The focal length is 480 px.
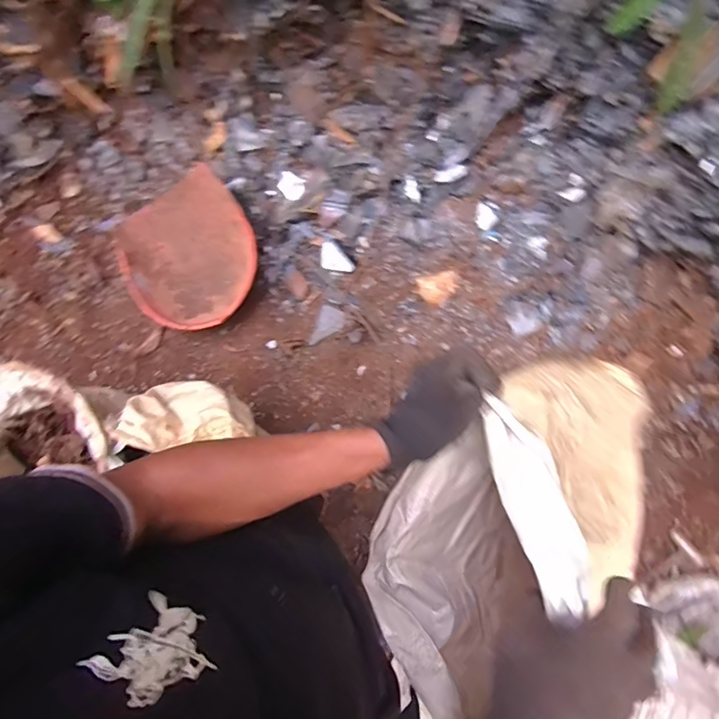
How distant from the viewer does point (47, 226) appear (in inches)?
53.72

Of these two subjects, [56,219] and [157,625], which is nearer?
[157,625]

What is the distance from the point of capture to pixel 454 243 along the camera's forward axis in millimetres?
1315

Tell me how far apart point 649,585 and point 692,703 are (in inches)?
9.99

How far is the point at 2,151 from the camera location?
131.7 cm

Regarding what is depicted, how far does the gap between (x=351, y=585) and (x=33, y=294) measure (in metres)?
1.304

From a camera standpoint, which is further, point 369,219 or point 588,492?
point 369,219

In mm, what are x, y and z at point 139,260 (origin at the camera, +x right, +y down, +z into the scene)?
(-632, -286, 1392)

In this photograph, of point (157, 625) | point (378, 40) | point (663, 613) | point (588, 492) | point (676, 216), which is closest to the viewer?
point (157, 625)

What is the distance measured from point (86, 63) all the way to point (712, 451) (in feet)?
6.113

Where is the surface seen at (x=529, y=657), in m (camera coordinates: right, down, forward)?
(0.139, 0.243, 0.395)

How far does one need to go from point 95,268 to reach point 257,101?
0.668 metres

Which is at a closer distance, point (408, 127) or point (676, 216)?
point (676, 216)

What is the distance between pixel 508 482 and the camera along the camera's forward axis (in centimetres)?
46.4

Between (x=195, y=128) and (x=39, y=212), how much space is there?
50.8 centimetres

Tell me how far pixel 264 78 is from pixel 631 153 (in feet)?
3.175

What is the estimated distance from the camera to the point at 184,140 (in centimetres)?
144.2

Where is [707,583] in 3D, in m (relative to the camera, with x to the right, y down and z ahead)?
(0.769, 0.496, 1.070)

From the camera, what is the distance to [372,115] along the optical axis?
52.45 inches

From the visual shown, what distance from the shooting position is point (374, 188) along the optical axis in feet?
4.386

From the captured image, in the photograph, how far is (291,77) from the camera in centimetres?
134.9

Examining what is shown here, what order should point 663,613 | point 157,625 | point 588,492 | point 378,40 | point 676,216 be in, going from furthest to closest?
point 378,40, point 663,613, point 676,216, point 588,492, point 157,625

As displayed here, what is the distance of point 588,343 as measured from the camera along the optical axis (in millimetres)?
1166
